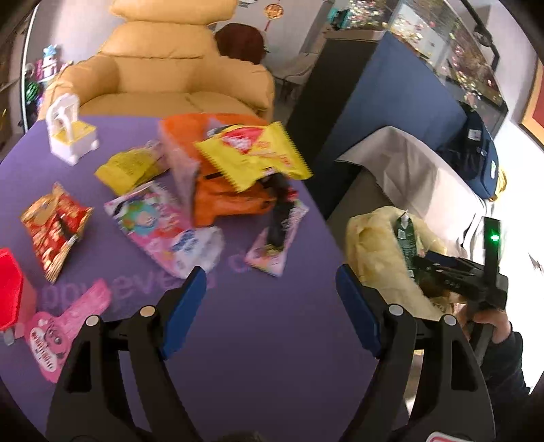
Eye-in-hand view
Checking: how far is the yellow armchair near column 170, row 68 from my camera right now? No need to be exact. around 0.63m
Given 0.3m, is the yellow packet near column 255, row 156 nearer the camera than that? yes
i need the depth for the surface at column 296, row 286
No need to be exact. around 0.20m
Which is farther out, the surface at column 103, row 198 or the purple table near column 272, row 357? the surface at column 103, row 198
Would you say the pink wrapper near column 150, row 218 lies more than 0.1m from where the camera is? yes
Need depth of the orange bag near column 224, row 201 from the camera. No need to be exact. around 0.17m
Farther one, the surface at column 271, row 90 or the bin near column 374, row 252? the surface at column 271, row 90
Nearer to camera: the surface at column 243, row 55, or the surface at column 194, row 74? the surface at column 194, row 74
